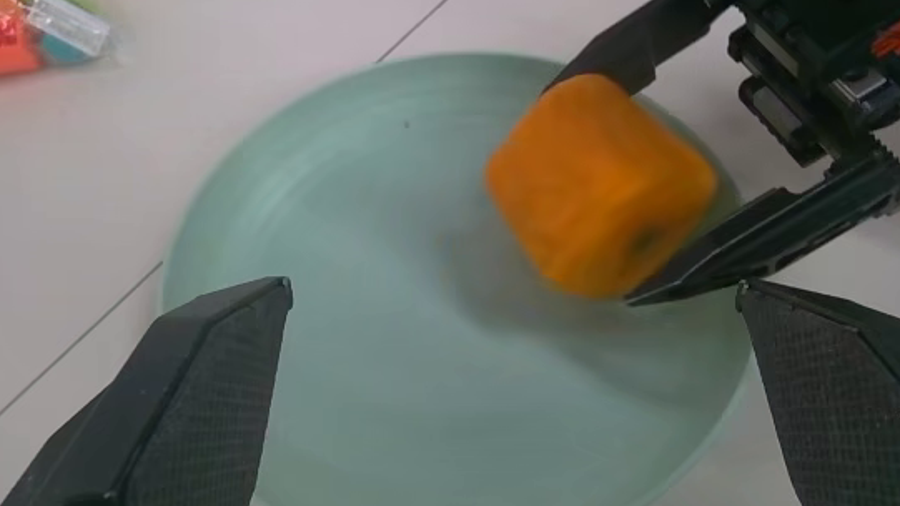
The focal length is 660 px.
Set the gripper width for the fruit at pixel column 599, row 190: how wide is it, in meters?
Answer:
0.058 m
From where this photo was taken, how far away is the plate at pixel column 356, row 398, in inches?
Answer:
7.8 in
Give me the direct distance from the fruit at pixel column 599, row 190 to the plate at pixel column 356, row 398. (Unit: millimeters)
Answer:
94 mm
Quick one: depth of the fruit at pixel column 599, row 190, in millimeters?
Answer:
168 mm
